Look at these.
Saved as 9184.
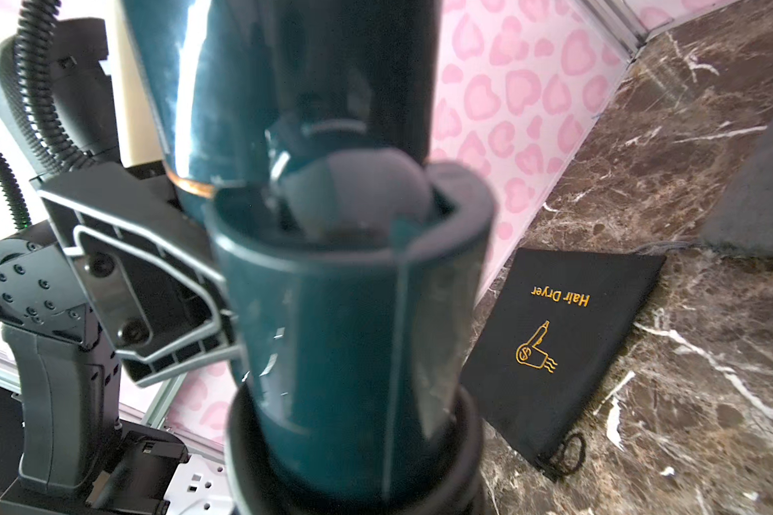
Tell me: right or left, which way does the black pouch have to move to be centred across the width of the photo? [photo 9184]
left

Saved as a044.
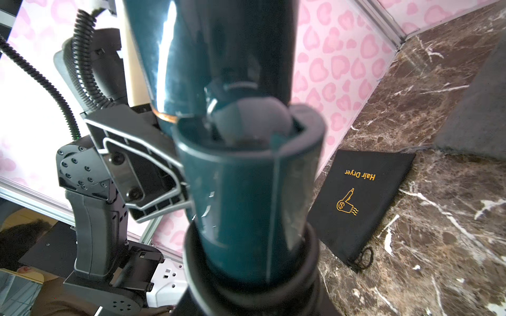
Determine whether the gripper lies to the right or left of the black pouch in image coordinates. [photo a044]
left

